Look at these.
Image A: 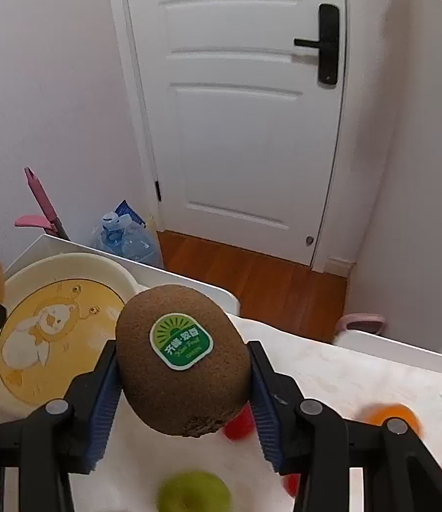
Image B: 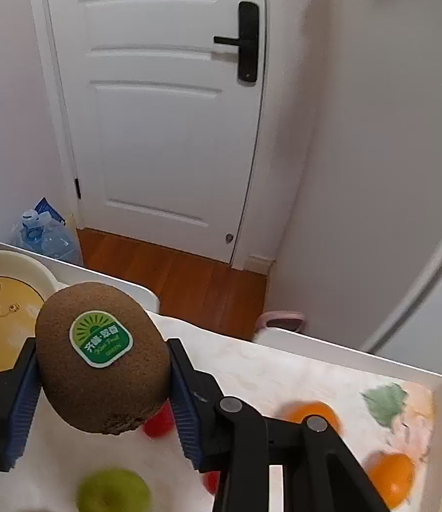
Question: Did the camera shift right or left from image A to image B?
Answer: right

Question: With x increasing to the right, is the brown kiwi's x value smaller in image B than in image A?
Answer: yes

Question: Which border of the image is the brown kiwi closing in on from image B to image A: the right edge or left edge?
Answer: right edge

